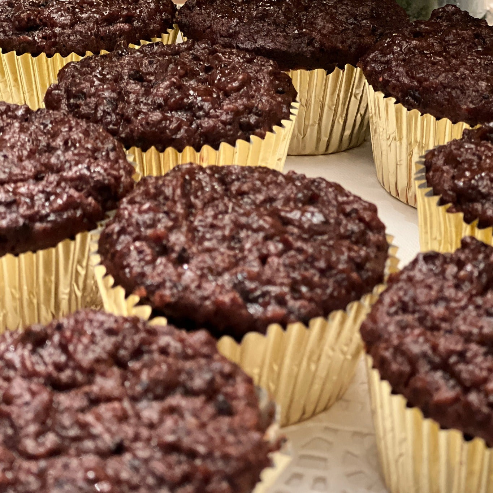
- Determine whether the pleated paper liner at 281,351 is wider than 1 in.
- Yes.
- What's the camera depth reading for the pleated paper liner at 281,351? Round it. Answer in a sentence.
- It's 9 in away.
- How far away from the viewer does the chocolate cupcake at 247,260 sit? Round it. Tell me briefly.
- Close to 9 in.
